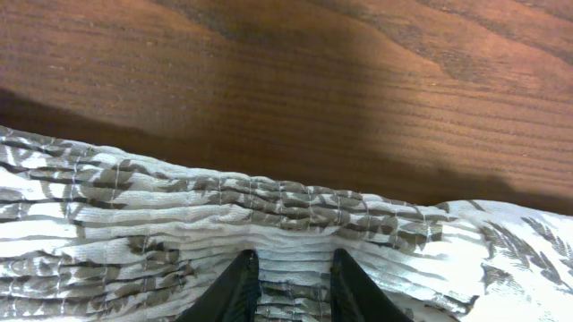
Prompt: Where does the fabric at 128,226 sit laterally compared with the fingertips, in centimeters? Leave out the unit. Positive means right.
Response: -4.6

